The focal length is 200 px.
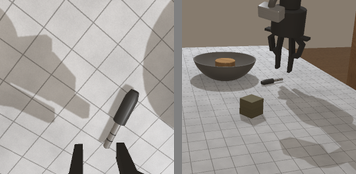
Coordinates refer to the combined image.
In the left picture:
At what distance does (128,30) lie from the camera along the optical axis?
0.549 feet

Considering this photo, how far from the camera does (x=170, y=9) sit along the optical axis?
16.5cm

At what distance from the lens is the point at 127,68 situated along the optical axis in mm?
180

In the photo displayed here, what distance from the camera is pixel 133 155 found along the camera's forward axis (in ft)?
0.71

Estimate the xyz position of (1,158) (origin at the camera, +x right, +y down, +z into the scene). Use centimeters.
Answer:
(-8.0, 6.7, 19.8)

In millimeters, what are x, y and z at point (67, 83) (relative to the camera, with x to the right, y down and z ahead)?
(-17, -3, 178)

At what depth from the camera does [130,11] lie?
162 millimetres

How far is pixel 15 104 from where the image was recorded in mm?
180

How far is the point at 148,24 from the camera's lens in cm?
16.7

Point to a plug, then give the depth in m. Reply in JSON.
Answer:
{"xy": [122, 115], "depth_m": 0.184}

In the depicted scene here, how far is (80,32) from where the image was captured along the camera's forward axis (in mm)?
163
